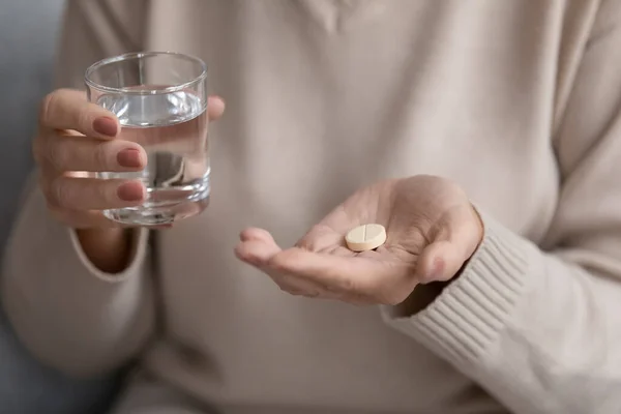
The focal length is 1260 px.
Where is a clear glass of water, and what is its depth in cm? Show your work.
Pixel: (159, 130)
Endpoints: (143, 54), (178, 219)
Size in pixels = sqrt((178 - 143)^2 + (219 - 54)^2) = 169 px
Actual size: about 10.0 cm
Distance from the camera = focal length * actual size / size in pixels = 1260 * 10.0 / 169 = 74.6 cm
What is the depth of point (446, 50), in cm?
82.1
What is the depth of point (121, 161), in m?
0.707
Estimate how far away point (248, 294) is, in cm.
85.9
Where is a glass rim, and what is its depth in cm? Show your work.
Pixel: (141, 56)
Endpoints: (84, 76), (206, 70)
Size in pixels = sqrt((206 - 84)^2 + (76 - 70)^2) = 122 px
Actual size: about 7.4 cm
Distance from the camera = focal length * actual size / size in pixels = 1260 * 7.4 / 122 = 76.4 cm
